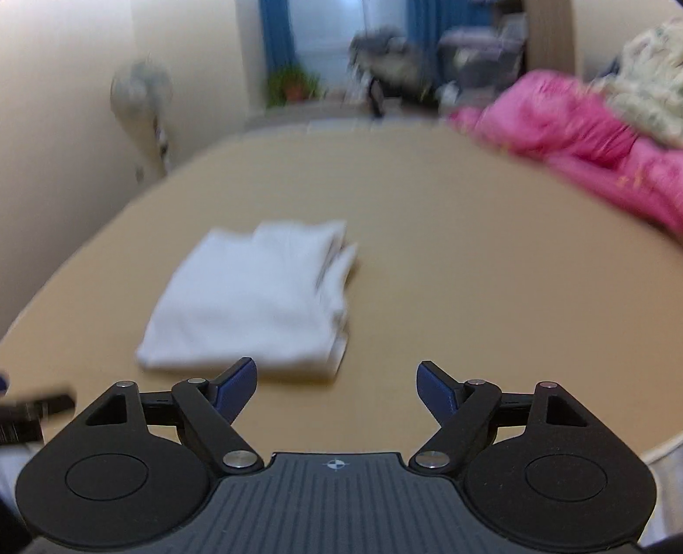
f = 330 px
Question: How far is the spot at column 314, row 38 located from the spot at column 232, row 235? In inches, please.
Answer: 96.1 in.

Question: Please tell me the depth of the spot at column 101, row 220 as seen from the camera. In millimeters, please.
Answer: 1570 mm.

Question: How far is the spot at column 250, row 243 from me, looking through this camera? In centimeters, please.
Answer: 50.2 cm.

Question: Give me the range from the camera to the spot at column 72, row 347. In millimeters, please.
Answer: 379 mm.

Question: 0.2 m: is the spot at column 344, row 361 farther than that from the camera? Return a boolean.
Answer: True

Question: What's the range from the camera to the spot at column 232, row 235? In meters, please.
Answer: 0.603 m.

